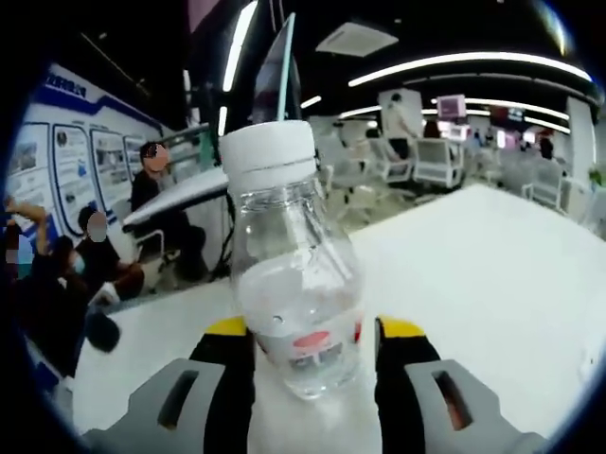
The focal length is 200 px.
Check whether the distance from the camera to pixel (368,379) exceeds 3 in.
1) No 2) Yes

2) Yes

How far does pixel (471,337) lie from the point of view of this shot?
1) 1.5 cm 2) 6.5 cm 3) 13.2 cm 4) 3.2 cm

3) 13.2 cm

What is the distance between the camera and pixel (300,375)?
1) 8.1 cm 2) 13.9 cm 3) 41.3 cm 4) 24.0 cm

1) 8.1 cm

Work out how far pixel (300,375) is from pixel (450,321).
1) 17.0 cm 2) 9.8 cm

1) 17.0 cm

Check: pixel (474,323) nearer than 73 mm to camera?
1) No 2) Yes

1) No

